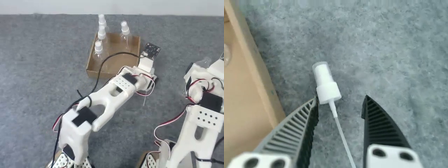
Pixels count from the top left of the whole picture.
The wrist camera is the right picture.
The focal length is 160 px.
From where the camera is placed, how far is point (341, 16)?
0.225 metres

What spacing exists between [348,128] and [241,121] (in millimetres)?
116

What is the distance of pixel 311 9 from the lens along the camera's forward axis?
0.744 ft

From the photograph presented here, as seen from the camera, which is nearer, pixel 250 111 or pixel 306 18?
pixel 250 111

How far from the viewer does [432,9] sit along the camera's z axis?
242mm

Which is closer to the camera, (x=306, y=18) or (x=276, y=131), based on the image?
(x=276, y=131)

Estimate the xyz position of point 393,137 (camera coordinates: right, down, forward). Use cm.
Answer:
(3.3, 3.0, 8.9)

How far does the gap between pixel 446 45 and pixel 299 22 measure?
0.696ft

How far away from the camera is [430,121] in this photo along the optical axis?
19.1cm

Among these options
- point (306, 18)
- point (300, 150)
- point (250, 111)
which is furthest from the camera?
point (306, 18)

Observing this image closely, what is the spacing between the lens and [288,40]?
20.8 cm

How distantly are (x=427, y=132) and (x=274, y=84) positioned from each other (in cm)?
18.9

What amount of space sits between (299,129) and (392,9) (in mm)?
223

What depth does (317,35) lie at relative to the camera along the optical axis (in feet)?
0.701

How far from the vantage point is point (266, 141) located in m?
0.086

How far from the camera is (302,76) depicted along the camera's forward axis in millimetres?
193

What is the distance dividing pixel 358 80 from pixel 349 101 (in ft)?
0.097

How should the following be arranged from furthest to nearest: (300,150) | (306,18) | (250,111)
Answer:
(306,18), (250,111), (300,150)

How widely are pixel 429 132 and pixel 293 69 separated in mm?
179

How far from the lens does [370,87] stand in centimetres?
19.5

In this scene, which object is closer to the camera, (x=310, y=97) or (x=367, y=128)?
(x=367, y=128)

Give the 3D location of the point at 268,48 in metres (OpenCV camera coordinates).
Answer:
(-0.085, -0.046, 0.202)

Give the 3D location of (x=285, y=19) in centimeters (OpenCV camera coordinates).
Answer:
(-6.9, -9.0, 21.8)
